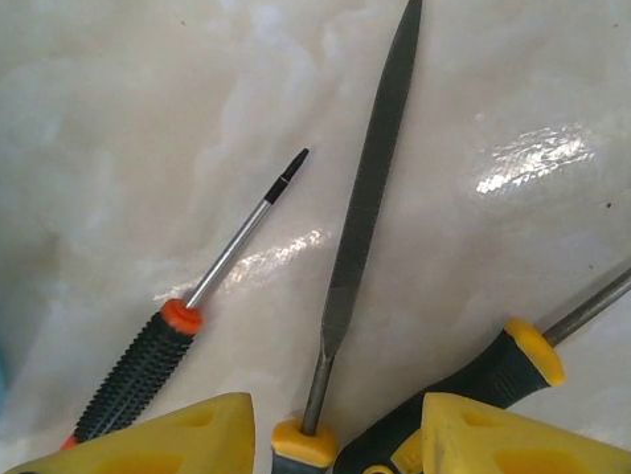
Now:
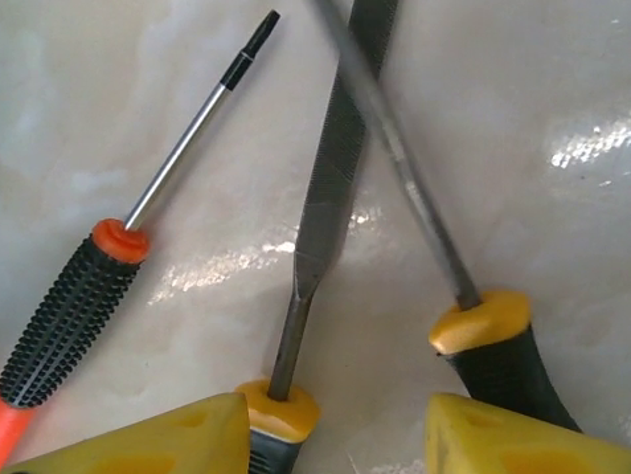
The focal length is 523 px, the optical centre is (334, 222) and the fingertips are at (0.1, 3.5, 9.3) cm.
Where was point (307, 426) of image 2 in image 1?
[332, 455]
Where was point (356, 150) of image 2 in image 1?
[366, 248]
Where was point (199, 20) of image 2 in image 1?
[244, 147]
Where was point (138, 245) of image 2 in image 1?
[196, 320]
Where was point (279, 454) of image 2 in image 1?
out of view
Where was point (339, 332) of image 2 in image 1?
[355, 382]
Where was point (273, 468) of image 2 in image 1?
out of view
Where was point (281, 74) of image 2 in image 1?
[310, 190]
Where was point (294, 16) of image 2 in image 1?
[319, 147]
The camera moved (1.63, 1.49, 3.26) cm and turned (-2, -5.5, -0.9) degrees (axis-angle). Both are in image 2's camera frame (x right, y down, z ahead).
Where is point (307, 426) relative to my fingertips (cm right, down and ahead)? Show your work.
In image 1: (332, 455)
Lens distortion: small
With the camera's turn undone = (332, 455) rotated by (2, 5.5, 0.9) degrees = (379, 435)
Disparity in x = 379 - 307 = 72 px
Pixels from centre = 379 - 334 = 45 px
Depth = (focal length · move right - pixels from centre · move ahead) / disparity = (523 · 1.63 - 45 · 3.26) / 72 = (852.49 - 146.7) / 72 = 705.79 / 72 = 9.8 cm
Right of the camera = (x - centre x) · depth / focal length = (307 - 334) · 9.8 / 523 = -0.5 cm
Down from the camera = (y - centre y) · depth / focal length = (426 - 222) · 9.8 / 523 = 3.8 cm
Offset = (right, down, depth) - fingertips = (-0.5, 3.8, 9.8) - (0.1, 3.5, 9.3) = (-0.6, 0.3, 0.5) cm
Would closing now pinch that exact spot? yes
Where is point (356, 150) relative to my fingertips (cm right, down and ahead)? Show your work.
In image 1: (366, 248)
Lens distortion: small
With the camera's turn undone = (366, 248) rotated by (2, 5.5, 0.9) degrees = (417, 231)
Disparity in y = 231 - 150 = 81 px
Pixels from centre = 231 - 222 = 9 px
Depth = (focal length · move down - pixels from centre · move ahead) / disparity = (523 · 1.49 - 9 · 3.26) / 81 = (779.27 - 29.34) / 81 = 749.93 / 81 = 9.3 cm
Right of the camera = (x - centre x) · depth / focal length = (356 - 334) · 9.3 / 523 = 0.4 cm
Down from the camera = (y - centre y) · depth / focal length = (150 - 222) · 9.3 / 523 = -1.3 cm
Offset = (right, down, depth) - fingertips = (0.4, -1.3, 9.3) - (0.1, 3.5, 9.3) = (0.3, -4.8, 0.0) cm
Would closing now pinch that exact spot? no
